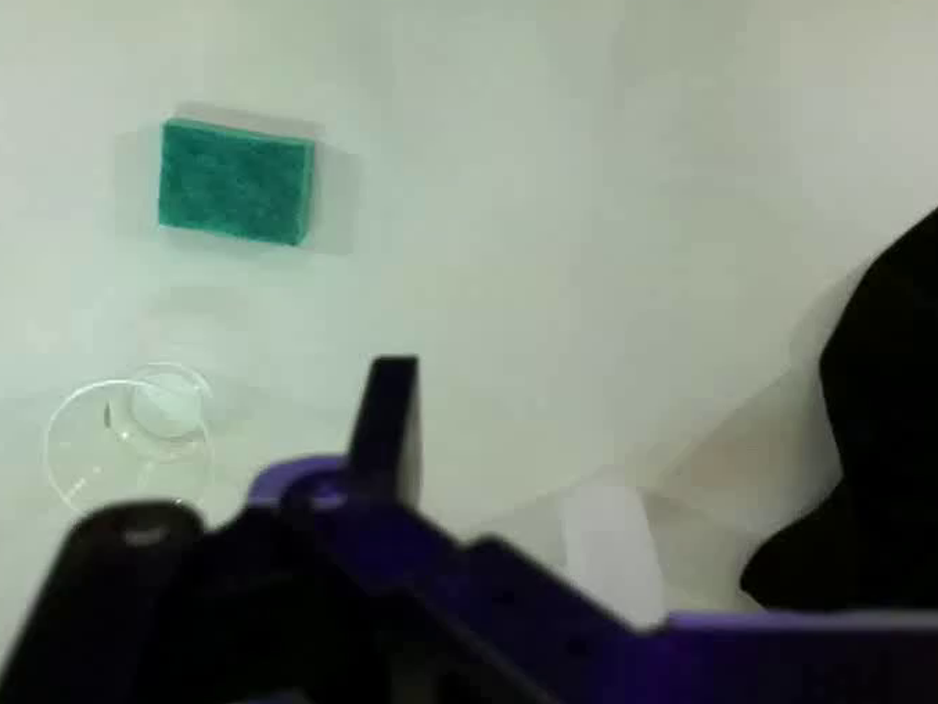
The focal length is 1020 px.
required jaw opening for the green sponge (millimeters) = 86
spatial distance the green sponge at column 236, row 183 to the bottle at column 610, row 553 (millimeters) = 300
